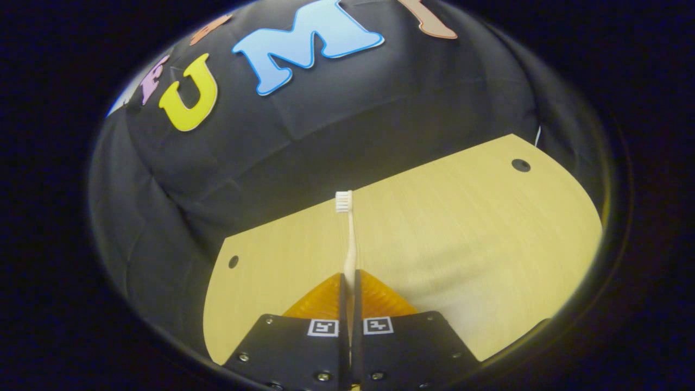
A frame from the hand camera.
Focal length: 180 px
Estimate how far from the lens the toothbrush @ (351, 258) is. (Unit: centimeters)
Close to 14.6 cm.
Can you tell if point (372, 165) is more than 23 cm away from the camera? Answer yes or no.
Yes.
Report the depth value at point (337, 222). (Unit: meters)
Approximately 0.395 m.
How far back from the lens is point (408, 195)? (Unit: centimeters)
36.7 cm or so.
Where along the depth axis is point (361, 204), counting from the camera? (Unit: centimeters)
The camera is 40.8 cm from point (361, 204).
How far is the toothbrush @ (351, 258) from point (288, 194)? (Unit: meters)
About 0.459 m apart.
